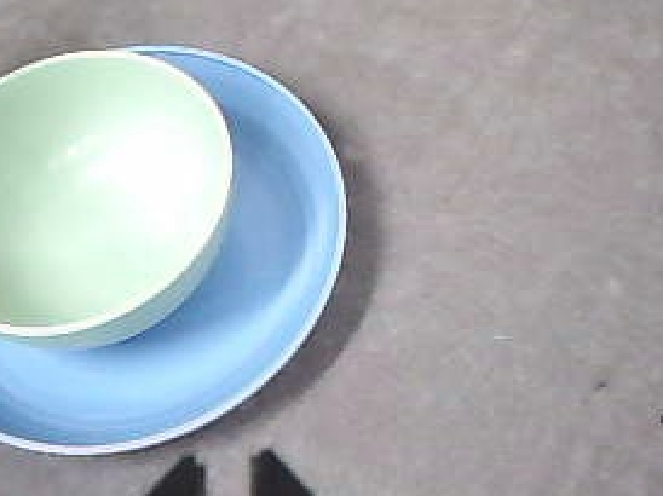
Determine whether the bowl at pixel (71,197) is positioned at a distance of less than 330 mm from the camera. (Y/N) N
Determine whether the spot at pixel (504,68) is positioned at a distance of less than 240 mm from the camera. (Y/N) N
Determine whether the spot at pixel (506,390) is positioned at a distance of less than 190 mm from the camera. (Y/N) N
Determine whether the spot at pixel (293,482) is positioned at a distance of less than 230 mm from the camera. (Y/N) Y
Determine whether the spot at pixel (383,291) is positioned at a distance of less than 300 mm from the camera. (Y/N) N
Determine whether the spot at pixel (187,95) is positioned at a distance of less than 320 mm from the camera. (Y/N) N
